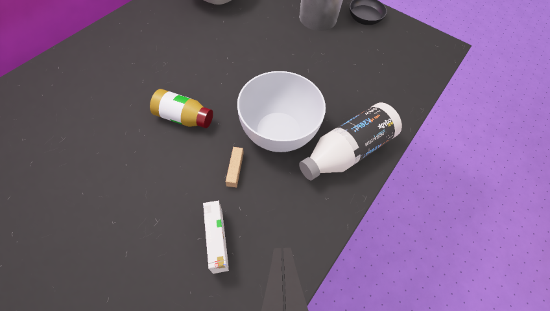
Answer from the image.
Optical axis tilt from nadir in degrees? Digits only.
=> 29
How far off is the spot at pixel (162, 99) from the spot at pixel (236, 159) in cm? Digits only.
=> 14.5
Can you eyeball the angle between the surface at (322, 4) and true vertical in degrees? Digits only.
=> 1
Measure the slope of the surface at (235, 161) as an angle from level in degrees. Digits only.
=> 0
